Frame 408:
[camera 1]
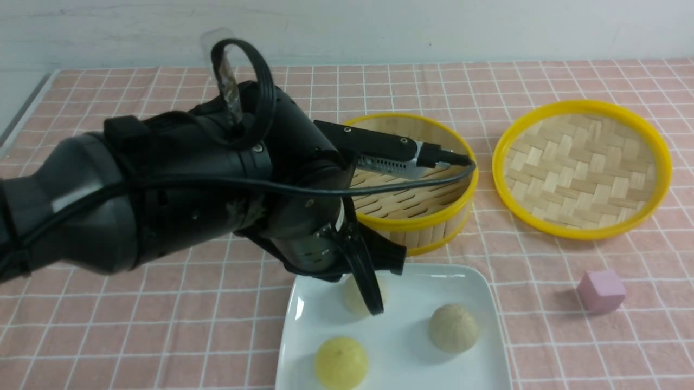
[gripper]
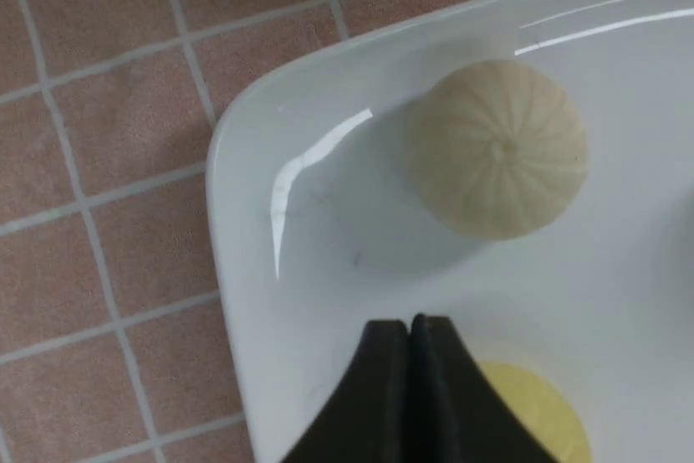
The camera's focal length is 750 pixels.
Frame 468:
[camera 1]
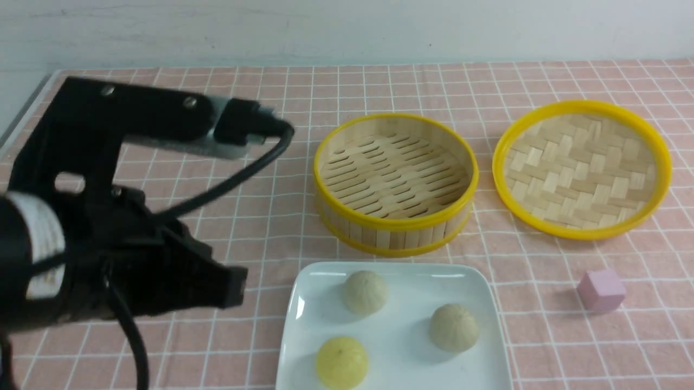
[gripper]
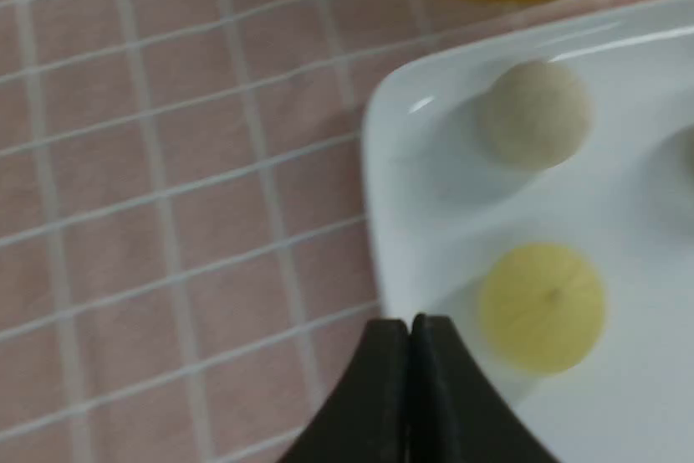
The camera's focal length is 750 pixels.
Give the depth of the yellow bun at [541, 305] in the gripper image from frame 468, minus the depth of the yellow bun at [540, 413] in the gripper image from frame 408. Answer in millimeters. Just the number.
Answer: 104
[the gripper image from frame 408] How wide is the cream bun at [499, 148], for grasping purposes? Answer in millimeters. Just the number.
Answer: 49
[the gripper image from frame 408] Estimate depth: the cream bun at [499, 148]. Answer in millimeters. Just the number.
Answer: 192
